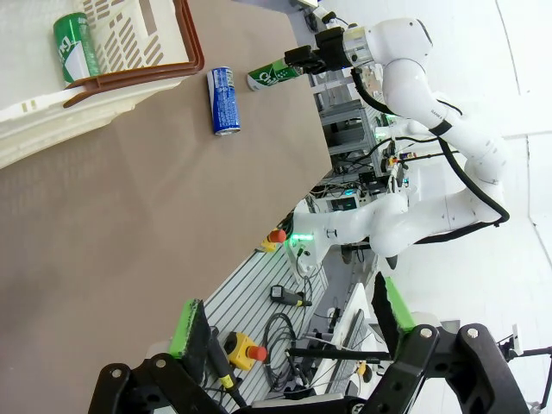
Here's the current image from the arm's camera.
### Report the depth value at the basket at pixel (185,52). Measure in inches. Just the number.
11

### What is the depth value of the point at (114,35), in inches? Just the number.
13

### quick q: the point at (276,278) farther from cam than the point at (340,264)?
no

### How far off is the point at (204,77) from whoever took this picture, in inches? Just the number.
23

